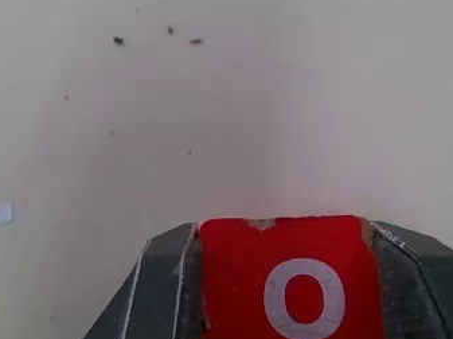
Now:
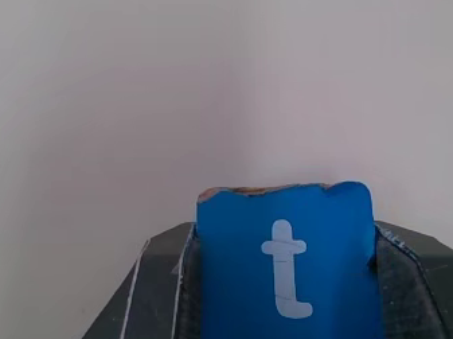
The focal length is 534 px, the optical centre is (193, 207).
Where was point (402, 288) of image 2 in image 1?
on the gripper
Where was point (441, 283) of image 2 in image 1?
on the gripper
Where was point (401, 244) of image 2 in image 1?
on the gripper
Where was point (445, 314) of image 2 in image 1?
on the gripper
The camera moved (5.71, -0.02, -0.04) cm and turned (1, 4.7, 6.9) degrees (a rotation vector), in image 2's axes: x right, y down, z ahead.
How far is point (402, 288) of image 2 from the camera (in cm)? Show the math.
In image 1: it moves with the camera, so can't triangulate
Estimated depth ≈ 8.0 cm
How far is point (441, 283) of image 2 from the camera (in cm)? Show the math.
In image 1: it moves with the camera, so can't triangulate
Estimated depth ≈ 7.1 cm
